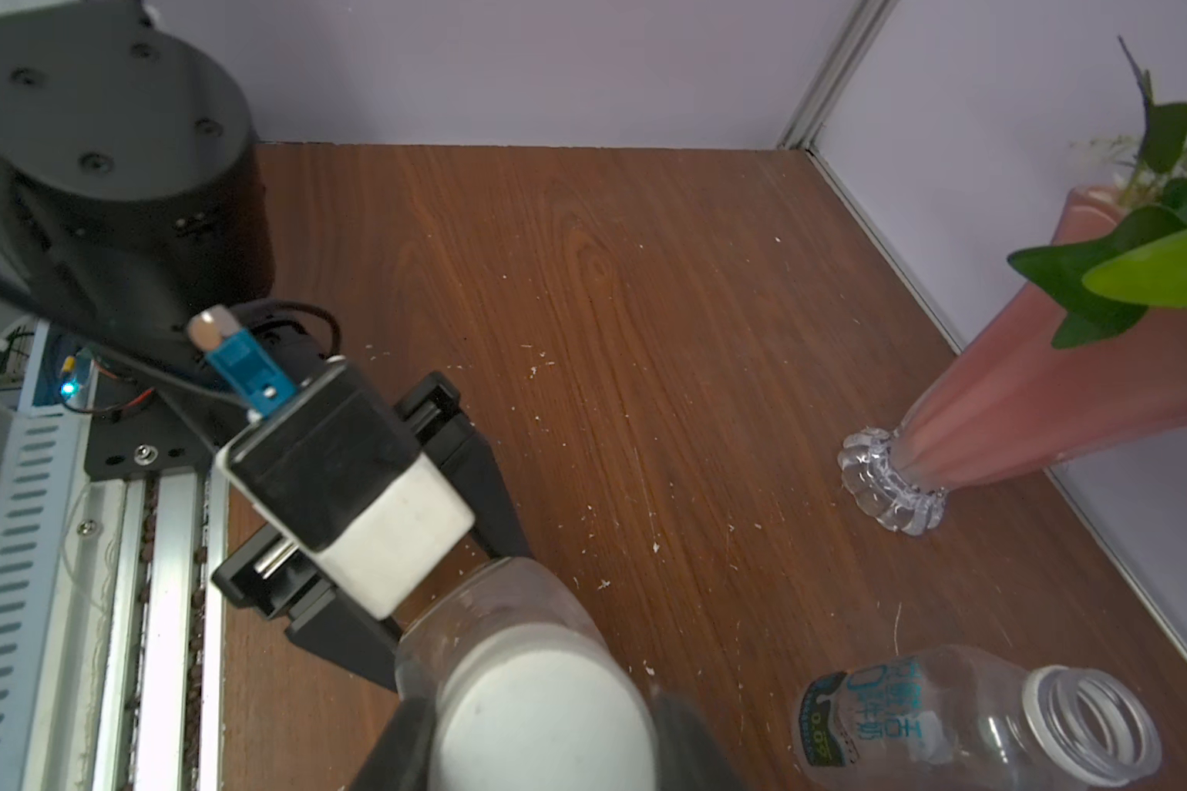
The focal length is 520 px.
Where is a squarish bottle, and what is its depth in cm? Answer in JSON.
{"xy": [936, 733], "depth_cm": 23.8}
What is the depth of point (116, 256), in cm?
13.5
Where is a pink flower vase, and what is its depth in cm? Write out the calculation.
Location: (1023, 406)
Opposite edges: (999, 313), (1056, 462)
Size in the image = √((1056 - 999)² + (462 - 313)²) = 160 px
Real size ≈ 9.8 cm
Distance from the camera = focal length × real size / size in the image = 520 × 9.8 / 160 = 31.9 cm
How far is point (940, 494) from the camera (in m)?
0.429
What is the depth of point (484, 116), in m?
0.585
